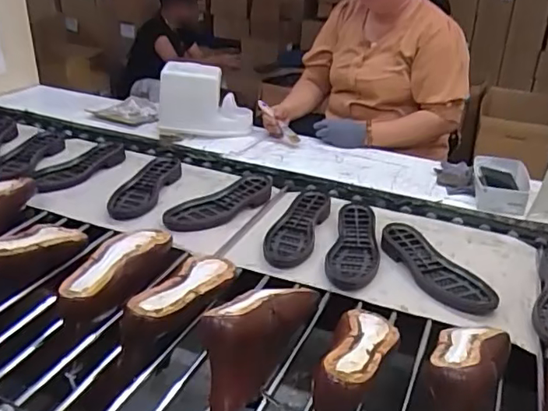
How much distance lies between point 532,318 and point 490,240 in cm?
26.5

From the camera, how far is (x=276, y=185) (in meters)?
1.328

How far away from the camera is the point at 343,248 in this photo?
3.458ft

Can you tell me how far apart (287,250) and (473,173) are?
53.5 centimetres

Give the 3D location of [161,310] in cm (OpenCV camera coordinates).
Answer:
(-15.7, 14.7, 77.4)

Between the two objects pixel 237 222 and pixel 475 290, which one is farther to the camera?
pixel 237 222

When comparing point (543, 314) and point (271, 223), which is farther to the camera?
point (271, 223)

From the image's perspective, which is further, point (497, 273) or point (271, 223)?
point (271, 223)

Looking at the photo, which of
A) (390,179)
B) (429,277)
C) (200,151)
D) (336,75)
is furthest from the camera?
(336,75)

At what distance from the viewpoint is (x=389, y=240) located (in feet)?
3.504

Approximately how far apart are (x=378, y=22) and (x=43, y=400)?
133.3 cm

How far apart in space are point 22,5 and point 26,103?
383mm

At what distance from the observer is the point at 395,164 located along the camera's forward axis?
1.402 meters

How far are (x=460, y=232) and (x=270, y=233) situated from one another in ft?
1.329

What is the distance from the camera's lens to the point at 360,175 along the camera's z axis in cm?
134.4

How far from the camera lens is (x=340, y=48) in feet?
5.534

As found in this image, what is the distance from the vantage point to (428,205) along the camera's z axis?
4.022ft

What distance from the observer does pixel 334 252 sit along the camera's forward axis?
1043 millimetres

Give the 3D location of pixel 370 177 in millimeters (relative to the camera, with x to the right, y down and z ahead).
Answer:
(239, -70, 1337)

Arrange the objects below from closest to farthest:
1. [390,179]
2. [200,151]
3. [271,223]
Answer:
1. [271,223]
2. [390,179]
3. [200,151]

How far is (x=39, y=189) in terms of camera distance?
1286mm

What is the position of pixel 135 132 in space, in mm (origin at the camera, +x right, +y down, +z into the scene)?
(-395, -207, 1583)

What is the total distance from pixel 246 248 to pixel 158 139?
58.2cm
